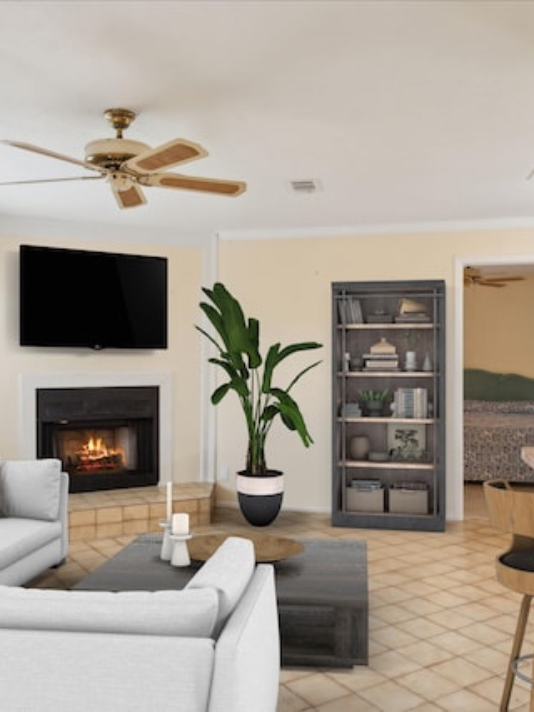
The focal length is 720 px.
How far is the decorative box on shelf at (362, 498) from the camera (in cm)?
586.3
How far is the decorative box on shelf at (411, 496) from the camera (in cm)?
578.5
